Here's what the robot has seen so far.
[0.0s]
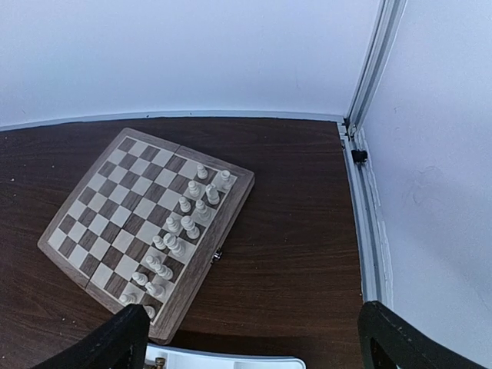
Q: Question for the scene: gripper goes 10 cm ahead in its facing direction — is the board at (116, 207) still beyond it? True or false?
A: true
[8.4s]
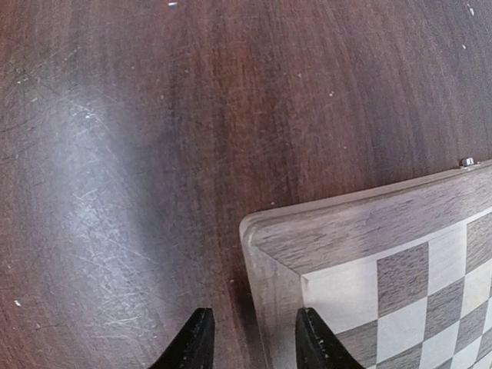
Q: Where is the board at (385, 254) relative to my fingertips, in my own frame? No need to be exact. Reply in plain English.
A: Should be 5 cm to the right, 2 cm up and 1 cm forward.
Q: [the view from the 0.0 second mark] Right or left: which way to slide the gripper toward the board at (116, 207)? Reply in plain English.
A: Left, no doubt.
